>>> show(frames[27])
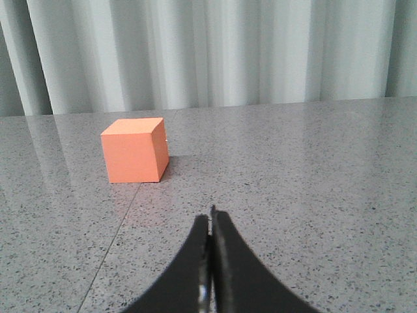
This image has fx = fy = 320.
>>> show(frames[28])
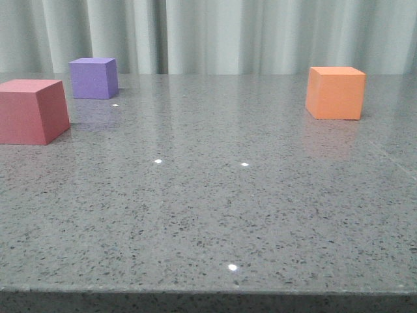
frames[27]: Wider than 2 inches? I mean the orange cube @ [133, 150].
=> yes
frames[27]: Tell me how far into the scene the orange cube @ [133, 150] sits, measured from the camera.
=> 14.5 inches
